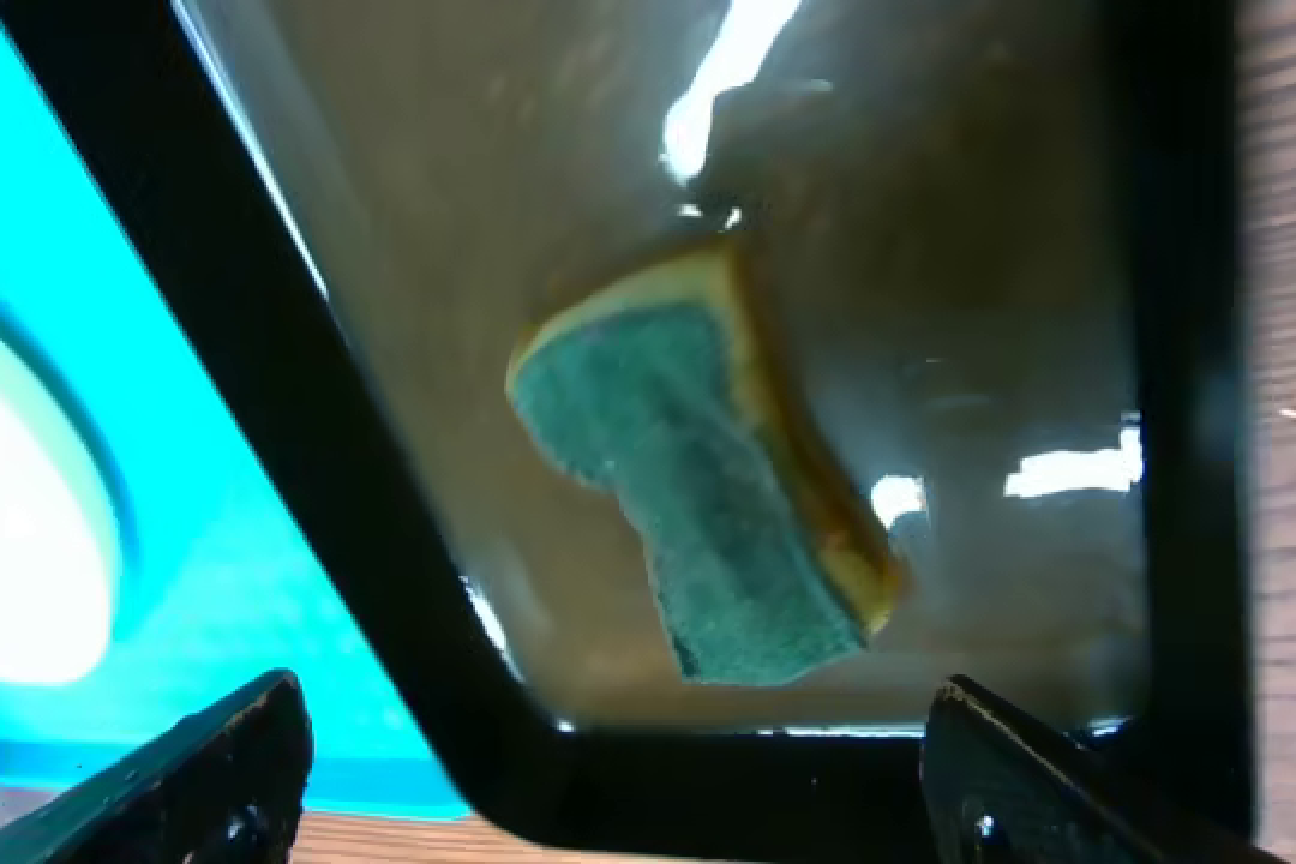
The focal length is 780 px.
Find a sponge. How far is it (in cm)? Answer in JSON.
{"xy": [649, 394], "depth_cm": 17.6}
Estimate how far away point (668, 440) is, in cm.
18.0
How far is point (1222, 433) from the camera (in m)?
0.152
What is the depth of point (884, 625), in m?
0.190
